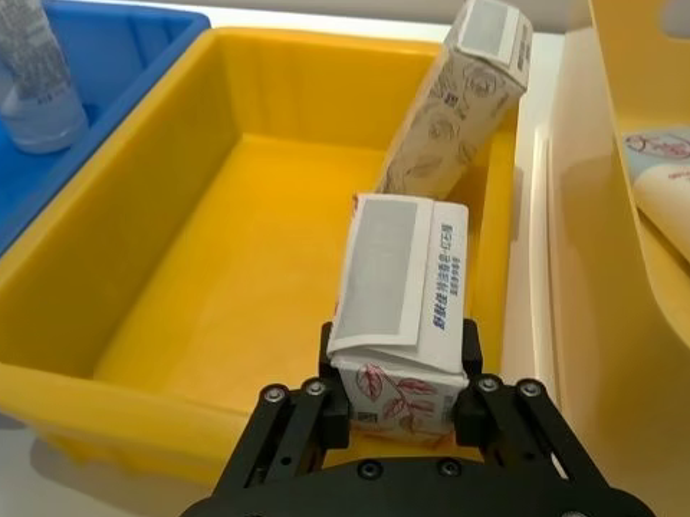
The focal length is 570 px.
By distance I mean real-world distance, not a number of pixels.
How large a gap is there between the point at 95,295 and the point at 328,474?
0.159 m

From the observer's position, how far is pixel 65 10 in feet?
1.104

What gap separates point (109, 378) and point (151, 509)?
0.059m

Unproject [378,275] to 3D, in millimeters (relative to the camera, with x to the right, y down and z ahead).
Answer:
(10, 5, 161)

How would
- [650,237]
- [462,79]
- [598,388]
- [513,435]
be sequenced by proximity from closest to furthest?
[513,435], [598,388], [462,79], [650,237]

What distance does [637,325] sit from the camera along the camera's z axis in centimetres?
13.0

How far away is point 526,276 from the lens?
0.891 feet

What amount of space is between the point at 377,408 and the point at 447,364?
0.025m

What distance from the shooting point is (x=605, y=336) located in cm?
15.6

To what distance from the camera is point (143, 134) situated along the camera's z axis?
25.0cm

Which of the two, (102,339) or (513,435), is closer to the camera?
(513,435)

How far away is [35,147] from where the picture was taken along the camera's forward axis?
0.333 m

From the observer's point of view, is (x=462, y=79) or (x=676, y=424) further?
(x=462, y=79)

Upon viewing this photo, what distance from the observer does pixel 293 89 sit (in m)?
0.316

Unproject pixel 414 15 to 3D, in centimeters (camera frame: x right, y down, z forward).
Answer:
(5.6, -19.6, 45.8)

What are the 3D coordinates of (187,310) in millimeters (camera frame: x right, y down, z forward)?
(-73, 25, 266)

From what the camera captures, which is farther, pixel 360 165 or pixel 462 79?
pixel 360 165

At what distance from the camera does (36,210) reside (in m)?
0.215

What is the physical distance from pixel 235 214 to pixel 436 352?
187mm

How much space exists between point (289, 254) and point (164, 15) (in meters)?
0.159

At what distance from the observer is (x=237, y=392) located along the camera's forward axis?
0.777 ft

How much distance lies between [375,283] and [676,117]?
282 mm

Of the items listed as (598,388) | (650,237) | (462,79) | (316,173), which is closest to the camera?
(598,388)
